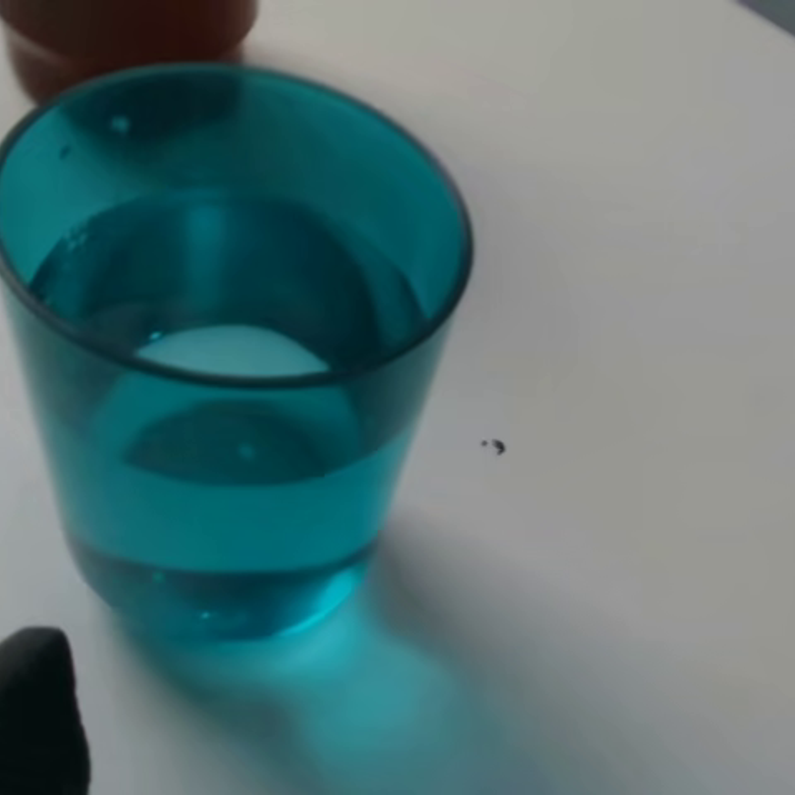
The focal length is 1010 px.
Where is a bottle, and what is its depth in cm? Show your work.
Position in the image: (63, 42)
Endpoints: (9, 50), (240, 50)
Apparent size = 240 − 9 = 231 px
True size ≈ 6.6 cm
Distance from the camera = focal length × true size ÷ apparent size = 1010 × 6.6 ÷ 231 = 28.9 cm
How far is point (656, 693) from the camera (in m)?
0.23
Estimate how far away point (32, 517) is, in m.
0.23
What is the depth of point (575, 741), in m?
0.22
